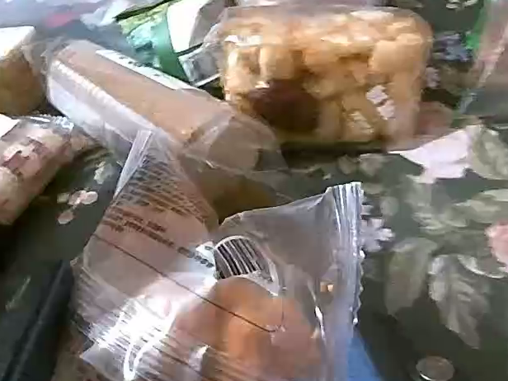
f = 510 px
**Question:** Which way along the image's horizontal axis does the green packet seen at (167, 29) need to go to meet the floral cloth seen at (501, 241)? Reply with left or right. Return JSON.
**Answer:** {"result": "right"}

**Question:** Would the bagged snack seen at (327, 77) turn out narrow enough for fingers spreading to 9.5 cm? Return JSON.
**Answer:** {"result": true}

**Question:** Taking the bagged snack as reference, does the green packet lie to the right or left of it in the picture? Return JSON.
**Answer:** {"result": "left"}

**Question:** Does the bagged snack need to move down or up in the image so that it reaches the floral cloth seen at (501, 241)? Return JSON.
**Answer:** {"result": "down"}

